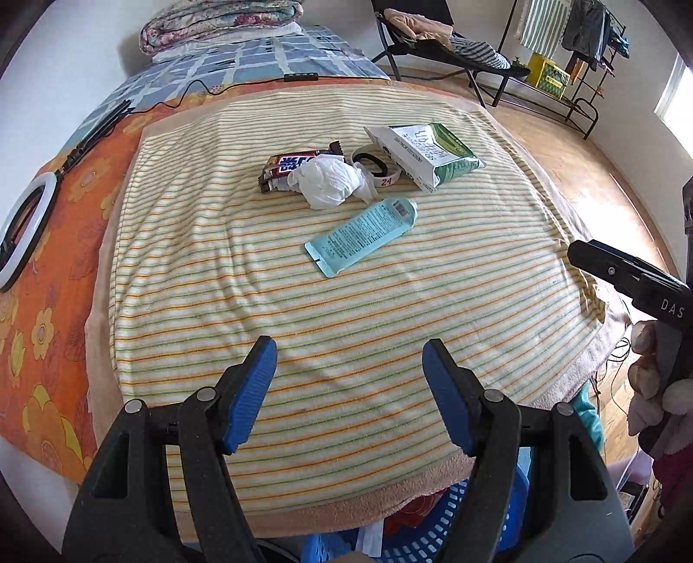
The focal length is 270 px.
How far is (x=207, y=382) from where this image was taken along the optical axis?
0.153m

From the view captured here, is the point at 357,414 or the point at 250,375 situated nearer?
the point at 250,375

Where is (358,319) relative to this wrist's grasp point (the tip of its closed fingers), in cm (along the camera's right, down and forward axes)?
(0.8, -0.2, 5.8)

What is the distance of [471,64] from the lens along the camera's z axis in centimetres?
70.6

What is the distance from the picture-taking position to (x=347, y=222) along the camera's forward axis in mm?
220

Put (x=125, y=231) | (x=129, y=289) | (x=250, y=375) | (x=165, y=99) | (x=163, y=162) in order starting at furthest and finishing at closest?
(x=165, y=99), (x=163, y=162), (x=125, y=231), (x=129, y=289), (x=250, y=375)

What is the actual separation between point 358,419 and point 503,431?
0.410 ft

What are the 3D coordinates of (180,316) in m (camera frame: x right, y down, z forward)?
(-0.125, 0.032, 0.170)

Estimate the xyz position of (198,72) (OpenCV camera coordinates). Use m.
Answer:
(-0.436, -0.587, 0.521)

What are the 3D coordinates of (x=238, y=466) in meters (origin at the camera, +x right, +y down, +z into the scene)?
(-0.071, 0.126, 0.129)

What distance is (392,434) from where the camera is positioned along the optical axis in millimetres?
153

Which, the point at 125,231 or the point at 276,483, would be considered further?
the point at 125,231

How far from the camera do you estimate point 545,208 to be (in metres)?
0.301

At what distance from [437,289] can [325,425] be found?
133 mm

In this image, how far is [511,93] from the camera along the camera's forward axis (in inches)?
61.05

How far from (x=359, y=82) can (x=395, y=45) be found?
0.718 m

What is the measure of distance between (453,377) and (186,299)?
18.8cm

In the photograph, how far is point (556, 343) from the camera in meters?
0.198

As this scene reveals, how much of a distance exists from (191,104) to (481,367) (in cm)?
57.2

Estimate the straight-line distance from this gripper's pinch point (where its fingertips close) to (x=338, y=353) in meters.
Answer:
0.050

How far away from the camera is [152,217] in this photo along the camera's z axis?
20.9 cm

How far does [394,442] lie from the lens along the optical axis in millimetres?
150

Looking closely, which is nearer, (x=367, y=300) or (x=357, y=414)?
(x=357, y=414)

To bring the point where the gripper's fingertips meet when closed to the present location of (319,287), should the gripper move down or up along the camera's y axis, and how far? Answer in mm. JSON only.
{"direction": "up", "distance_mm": 24}

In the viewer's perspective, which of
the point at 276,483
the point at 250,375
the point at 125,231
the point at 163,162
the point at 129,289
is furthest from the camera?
the point at 163,162

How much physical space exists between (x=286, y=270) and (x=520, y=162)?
16.07 inches

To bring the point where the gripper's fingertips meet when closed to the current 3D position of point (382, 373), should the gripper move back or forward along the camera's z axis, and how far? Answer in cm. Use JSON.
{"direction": "forward", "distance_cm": 4.3}
